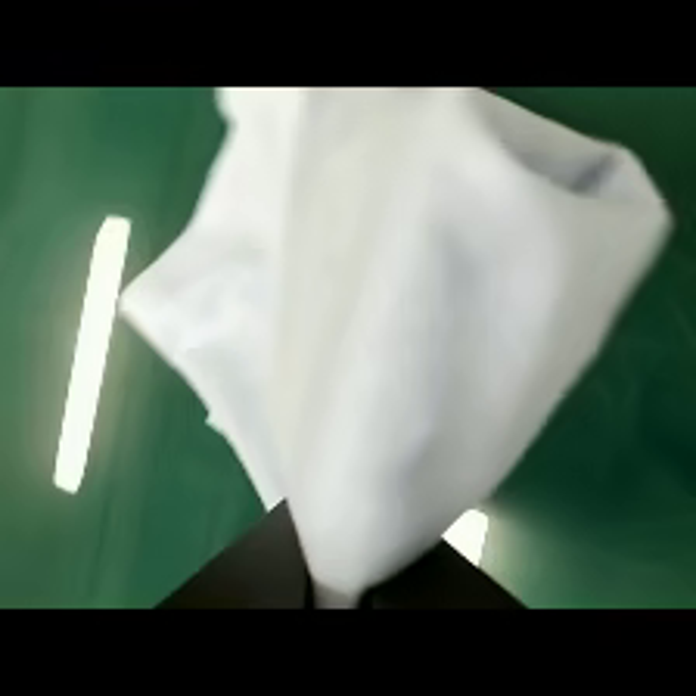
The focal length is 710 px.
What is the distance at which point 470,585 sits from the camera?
0.361 feet

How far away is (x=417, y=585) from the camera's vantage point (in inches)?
4.34

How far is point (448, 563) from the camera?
0.117 metres
